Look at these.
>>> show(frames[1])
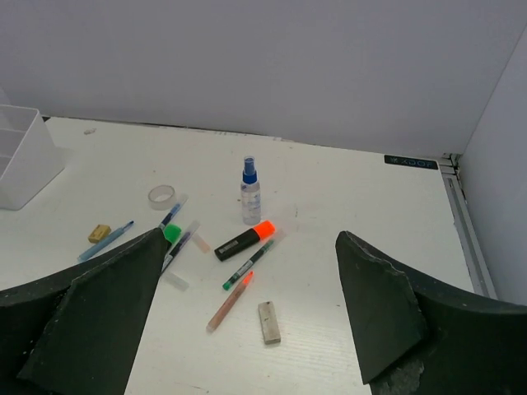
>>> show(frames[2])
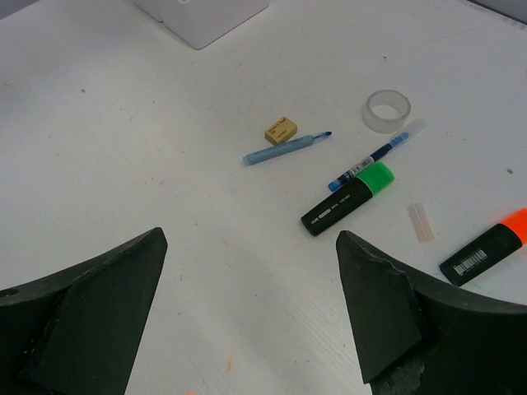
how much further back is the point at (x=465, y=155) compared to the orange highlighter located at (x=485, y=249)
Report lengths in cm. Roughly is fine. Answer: approximately 6 cm
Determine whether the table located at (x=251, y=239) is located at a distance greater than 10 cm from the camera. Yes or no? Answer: yes
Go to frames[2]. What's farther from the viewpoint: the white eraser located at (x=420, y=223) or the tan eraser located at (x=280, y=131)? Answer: the tan eraser
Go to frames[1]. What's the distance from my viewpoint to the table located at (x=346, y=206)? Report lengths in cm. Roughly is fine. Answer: approximately 60 cm
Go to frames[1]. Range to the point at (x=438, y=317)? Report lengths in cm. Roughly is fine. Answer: approximately 7 cm
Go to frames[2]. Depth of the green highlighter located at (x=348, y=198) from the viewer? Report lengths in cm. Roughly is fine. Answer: approximately 32 cm
